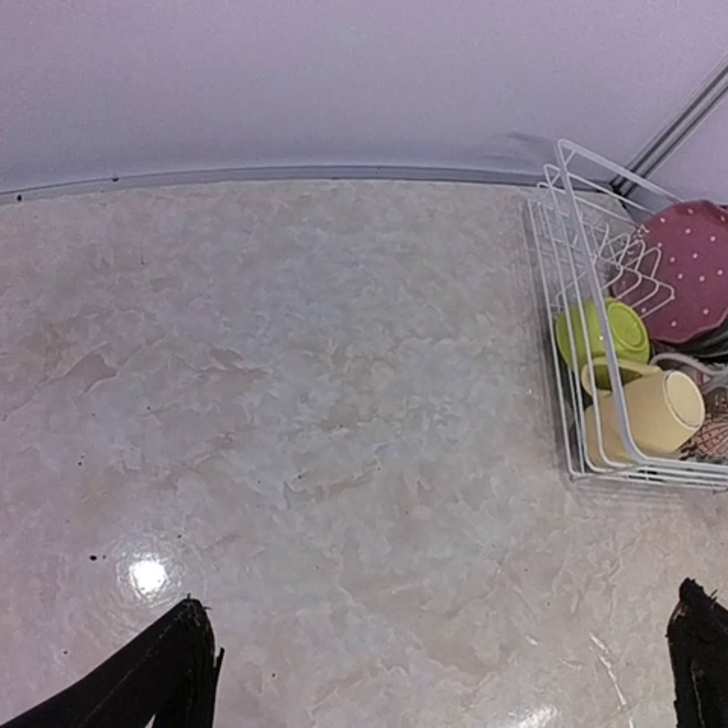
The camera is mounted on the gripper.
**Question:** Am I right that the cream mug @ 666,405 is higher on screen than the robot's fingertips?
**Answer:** Yes.

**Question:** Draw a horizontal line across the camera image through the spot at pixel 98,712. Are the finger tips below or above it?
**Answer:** Above.

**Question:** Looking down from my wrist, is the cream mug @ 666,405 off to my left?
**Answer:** No.

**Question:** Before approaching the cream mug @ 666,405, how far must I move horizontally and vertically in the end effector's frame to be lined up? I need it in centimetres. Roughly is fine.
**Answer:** 20 cm right / 13 cm down.

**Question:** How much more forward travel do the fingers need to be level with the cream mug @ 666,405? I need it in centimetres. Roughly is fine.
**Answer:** 30 cm.

